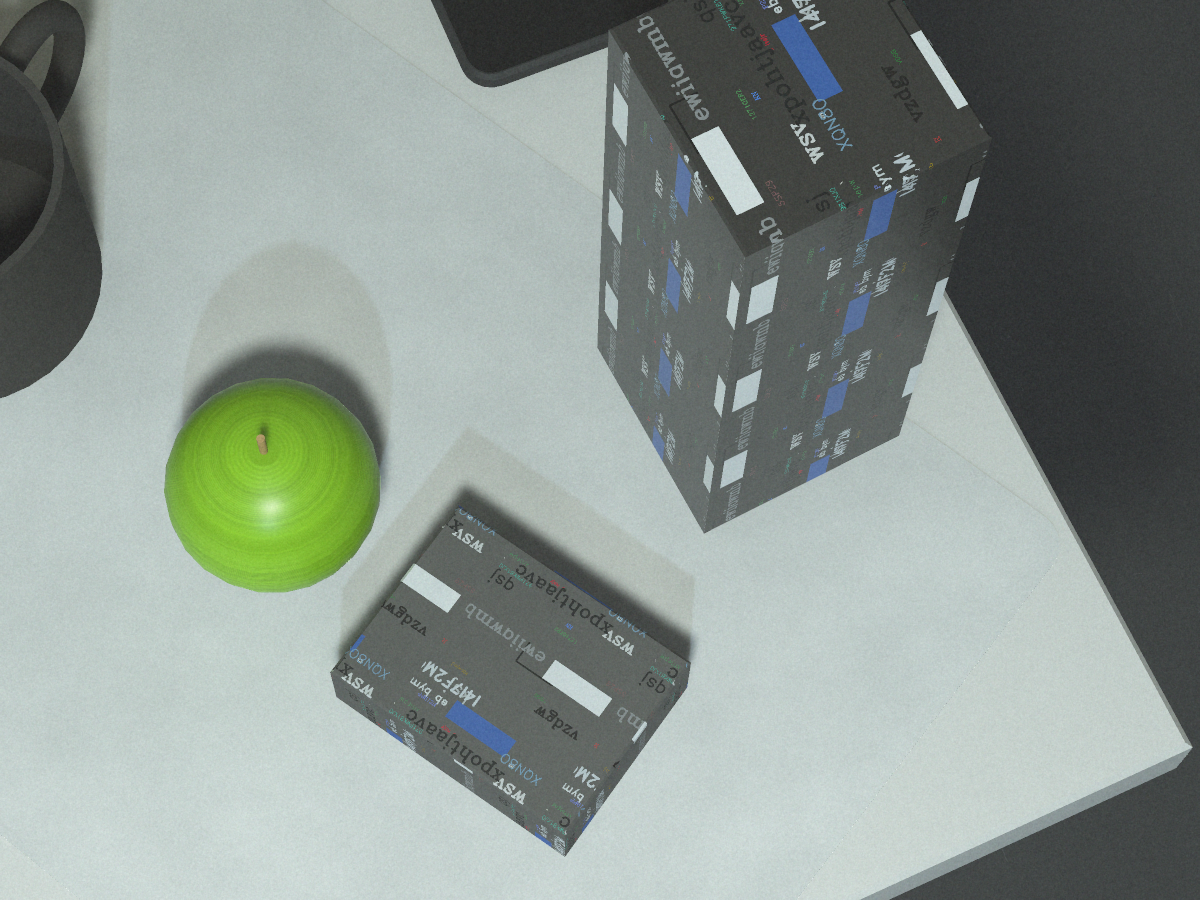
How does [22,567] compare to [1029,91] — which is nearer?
[22,567]

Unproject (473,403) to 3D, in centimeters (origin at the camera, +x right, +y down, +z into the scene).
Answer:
(-4.0, -1.5, 91.9)

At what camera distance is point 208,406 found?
0.86m

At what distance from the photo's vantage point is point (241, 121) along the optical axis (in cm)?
95.3

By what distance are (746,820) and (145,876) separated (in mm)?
180

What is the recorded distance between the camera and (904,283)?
0.79 meters

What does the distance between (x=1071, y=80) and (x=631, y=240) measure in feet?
3.28

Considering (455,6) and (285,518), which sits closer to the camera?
(285,518)

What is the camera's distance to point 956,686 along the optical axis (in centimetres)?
88.9

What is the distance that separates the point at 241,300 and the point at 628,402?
128mm

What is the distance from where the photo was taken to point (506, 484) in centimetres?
91.0

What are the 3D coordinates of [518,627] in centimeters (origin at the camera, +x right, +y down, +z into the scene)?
(-2.4, 5.3, 86.4)

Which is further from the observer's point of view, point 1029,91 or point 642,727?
point 1029,91

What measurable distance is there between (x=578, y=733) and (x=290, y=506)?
0.352 ft

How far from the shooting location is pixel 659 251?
2.588ft

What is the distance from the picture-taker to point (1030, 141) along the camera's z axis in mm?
1745

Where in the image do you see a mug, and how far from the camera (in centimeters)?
[65, 232], 87.3 centimeters

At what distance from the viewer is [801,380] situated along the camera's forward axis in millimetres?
818
